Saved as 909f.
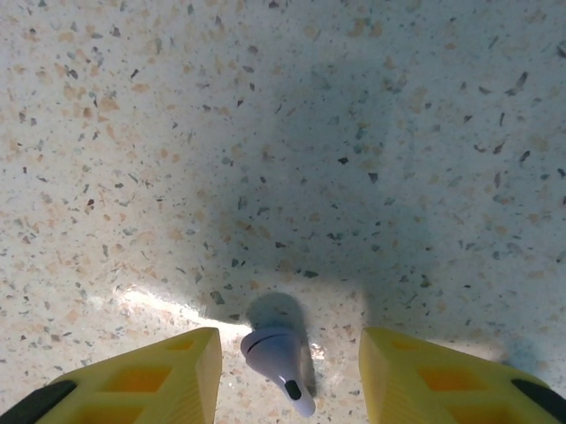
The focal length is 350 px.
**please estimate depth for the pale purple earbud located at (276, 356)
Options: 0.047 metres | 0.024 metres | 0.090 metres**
0.090 metres

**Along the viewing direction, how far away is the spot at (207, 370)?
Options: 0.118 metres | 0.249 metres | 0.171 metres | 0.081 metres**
0.081 metres

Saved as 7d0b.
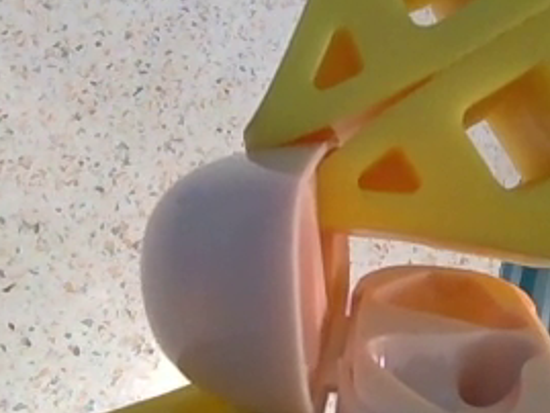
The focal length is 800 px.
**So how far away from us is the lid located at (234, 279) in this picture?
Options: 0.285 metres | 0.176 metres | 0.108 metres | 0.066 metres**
0.066 metres

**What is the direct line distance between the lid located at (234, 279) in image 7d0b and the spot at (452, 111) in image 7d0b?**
0.027 metres

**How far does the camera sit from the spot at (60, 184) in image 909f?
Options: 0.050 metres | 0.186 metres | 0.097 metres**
0.097 metres

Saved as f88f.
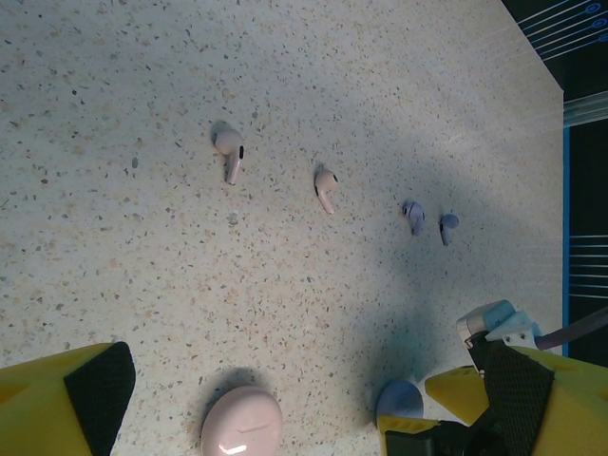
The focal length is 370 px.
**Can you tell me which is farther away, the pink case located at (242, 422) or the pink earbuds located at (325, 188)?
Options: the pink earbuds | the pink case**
the pink earbuds

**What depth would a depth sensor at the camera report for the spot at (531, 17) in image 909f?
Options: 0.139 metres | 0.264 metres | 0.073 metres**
0.073 metres

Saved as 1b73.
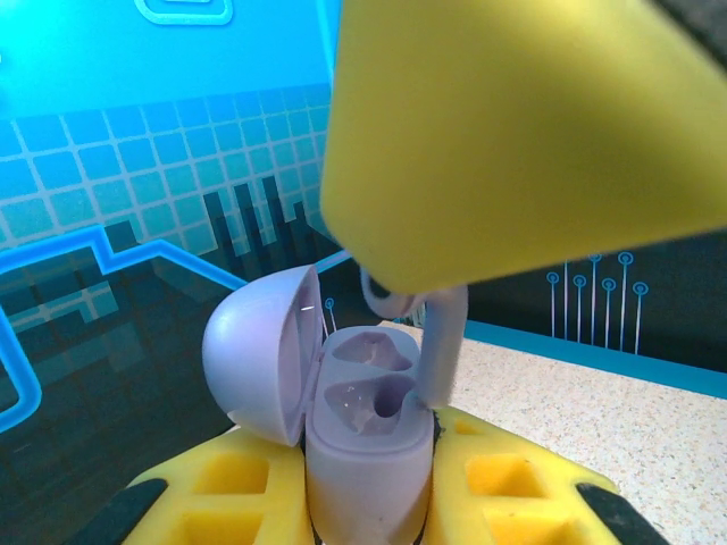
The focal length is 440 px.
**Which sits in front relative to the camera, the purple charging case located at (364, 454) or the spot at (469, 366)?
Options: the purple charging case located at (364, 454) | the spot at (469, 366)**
the purple charging case located at (364, 454)

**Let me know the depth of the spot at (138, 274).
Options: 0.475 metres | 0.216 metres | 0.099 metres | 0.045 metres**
0.475 metres

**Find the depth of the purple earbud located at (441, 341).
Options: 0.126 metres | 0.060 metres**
0.060 metres

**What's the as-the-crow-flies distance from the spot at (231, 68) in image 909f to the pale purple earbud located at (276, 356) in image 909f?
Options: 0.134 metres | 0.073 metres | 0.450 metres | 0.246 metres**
0.073 metres

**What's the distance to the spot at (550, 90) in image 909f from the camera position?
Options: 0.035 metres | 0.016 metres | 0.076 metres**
0.076 metres

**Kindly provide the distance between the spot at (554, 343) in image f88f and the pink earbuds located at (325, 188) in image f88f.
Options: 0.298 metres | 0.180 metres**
0.180 metres

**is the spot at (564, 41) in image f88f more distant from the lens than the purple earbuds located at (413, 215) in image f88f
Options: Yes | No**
Yes

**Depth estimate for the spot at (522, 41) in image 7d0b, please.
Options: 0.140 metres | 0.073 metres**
0.073 metres

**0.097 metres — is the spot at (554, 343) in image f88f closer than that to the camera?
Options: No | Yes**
No

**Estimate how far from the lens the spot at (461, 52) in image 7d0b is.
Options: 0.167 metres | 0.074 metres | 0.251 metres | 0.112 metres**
0.074 metres

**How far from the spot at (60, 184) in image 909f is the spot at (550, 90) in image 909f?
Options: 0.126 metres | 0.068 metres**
0.126 metres

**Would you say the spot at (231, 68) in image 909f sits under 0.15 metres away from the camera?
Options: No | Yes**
Yes

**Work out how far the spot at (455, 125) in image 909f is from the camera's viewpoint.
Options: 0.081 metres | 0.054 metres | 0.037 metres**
0.081 metres

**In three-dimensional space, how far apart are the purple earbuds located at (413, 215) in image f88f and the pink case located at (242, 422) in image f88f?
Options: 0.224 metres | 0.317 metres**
0.224 metres

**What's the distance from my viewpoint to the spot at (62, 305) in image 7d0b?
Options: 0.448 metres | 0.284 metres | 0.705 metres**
0.284 metres

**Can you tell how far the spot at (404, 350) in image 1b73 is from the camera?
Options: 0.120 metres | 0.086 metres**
0.086 metres

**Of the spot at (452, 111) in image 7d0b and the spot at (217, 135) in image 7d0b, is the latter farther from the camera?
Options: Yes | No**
Yes

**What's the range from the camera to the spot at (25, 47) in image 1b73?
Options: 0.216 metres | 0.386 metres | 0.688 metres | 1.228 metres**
0.386 metres

